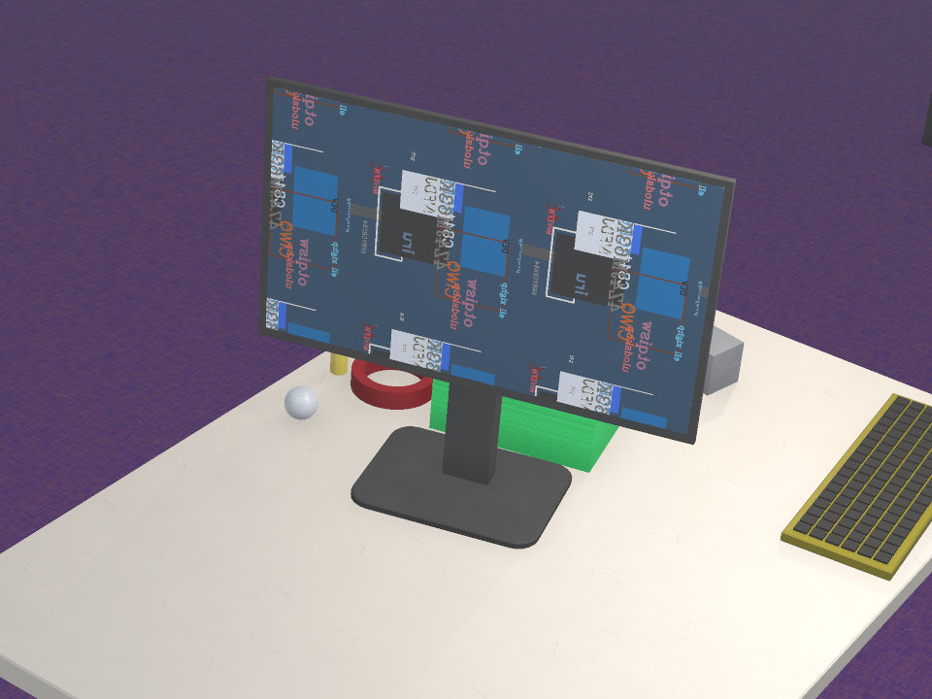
farther from camera: the ball at x=301, y=402 than the spot at x=785, y=216? Answer: no
farther from camera: the keyboard at x=874, y=494 than the spot at x=562, y=136? Answer: no
farther from camera: the spot at x=927, y=587 than the spot at x=374, y=139? Answer: yes
What's the range from the camera to the monitor at x=487, y=288? Answer: 2.35 m
How far is the spot at x=73, y=574 from me, looking through this camera? Answer: 2.30 m
Need depth of the spot at x=594, y=208 from the camera. Answer: 2.26 m
